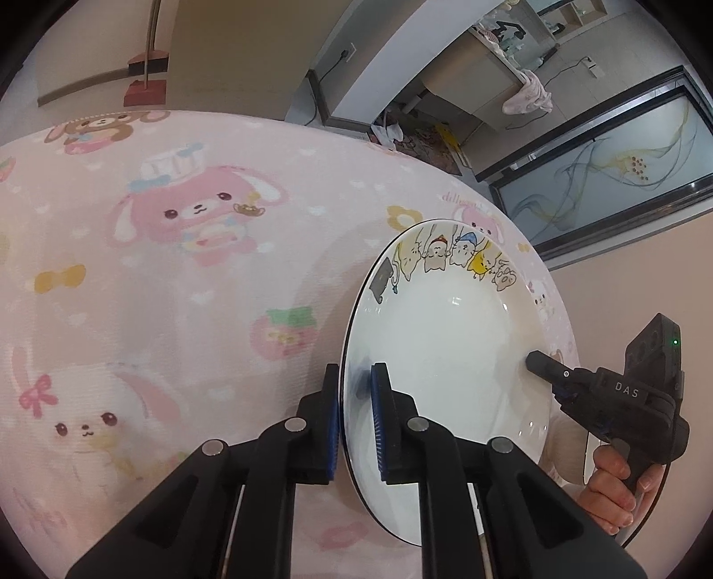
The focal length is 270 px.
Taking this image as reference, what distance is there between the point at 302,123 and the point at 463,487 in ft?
4.534

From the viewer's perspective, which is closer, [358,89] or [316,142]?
[316,142]

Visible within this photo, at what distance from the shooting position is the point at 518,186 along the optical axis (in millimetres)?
1646

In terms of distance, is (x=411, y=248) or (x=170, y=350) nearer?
(x=170, y=350)

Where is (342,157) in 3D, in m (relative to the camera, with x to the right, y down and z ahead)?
(-0.009, -0.096, 0.166)

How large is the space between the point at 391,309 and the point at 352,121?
4.510ft

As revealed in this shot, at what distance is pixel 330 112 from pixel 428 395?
4.416 ft

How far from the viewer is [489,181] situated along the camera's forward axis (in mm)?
1824

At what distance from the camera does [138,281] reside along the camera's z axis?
92mm

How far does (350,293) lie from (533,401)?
0.596 feet

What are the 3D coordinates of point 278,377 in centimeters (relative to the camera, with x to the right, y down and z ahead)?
(-3.5, 3.4, 11.6)

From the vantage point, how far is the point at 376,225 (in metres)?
0.167

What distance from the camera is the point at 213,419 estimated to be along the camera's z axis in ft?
0.316

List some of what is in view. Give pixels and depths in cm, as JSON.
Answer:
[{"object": "pink cartoon-print desk", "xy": [178, 267], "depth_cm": 10.3}, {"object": "white plate", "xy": [445, 348], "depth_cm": 17.1}]

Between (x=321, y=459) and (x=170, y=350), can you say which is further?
(x=170, y=350)

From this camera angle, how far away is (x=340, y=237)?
0.150 metres

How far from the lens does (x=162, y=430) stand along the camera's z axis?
83 millimetres

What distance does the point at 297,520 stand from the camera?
0.100 m
